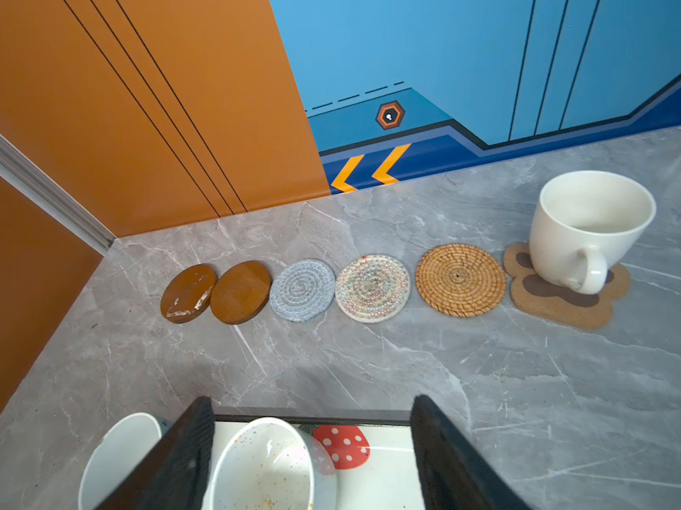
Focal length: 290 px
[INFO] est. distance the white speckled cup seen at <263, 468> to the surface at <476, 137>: 21.5 in.
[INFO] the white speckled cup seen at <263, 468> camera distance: 11.6 in.
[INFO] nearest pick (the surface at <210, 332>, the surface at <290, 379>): The surface at <290, 379>.
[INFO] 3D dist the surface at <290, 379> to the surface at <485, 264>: 11.5 in.
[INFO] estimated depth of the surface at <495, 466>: 11.0 in.
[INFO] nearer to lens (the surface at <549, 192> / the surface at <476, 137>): The surface at <549, 192>.
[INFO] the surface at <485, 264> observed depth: 15.6 in.
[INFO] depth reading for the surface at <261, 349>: 15.9 in.
